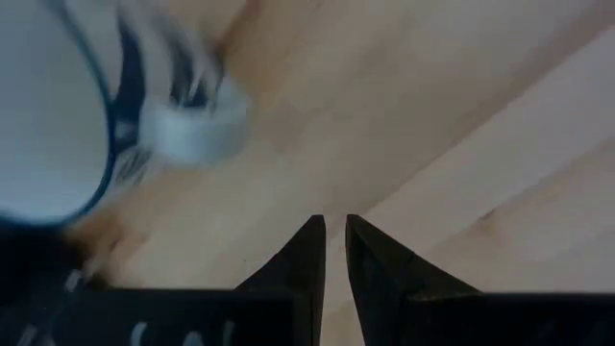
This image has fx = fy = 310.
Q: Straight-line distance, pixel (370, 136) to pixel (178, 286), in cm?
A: 20 cm
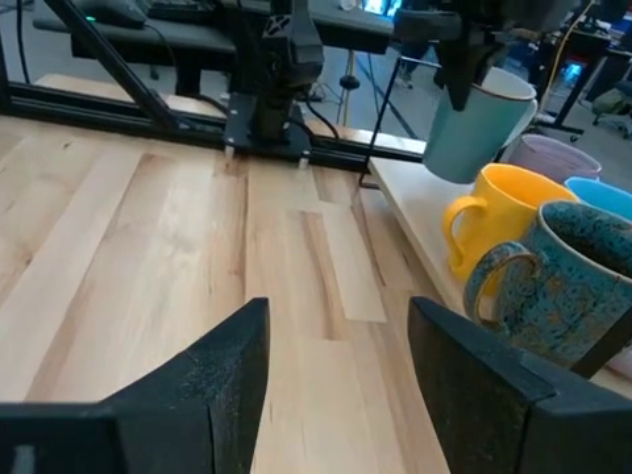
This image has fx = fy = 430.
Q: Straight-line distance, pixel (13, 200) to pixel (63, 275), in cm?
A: 13 cm
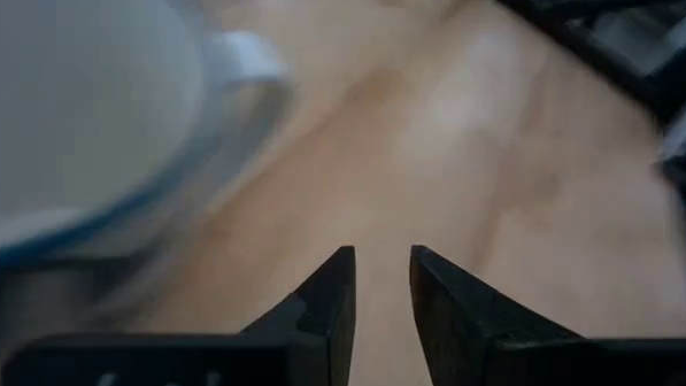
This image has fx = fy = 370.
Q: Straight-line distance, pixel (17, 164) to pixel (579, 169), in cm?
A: 42 cm
